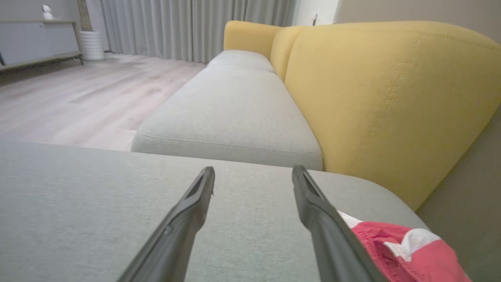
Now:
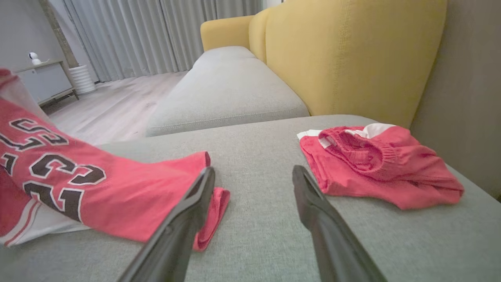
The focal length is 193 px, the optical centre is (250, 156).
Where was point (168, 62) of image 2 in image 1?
[185, 50]
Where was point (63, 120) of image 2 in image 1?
[61, 84]
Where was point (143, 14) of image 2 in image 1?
out of view
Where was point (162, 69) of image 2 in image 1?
[177, 55]
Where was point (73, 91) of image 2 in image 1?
[80, 55]
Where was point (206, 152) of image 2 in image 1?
hidden
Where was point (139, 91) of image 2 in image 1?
[147, 72]
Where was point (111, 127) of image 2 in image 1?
[107, 105]
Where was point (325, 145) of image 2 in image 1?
hidden
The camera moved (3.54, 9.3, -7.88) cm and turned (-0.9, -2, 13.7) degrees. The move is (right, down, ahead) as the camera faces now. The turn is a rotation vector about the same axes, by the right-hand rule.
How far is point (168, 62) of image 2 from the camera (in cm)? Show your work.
In image 1: (185, 50)
Lens distortion: small
With the camera's turn undone = (185, 50) rotated by (0.9, 2, -13.7) degrees = (169, 65)
Shift in y = 65 - 62 = 3 px, too small to triangulate
Estimated depth: about 338.3 cm
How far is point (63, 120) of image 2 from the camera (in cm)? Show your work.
In image 1: (61, 84)
Lens distortion: too large to triangulate
Estimated depth: about 182.5 cm
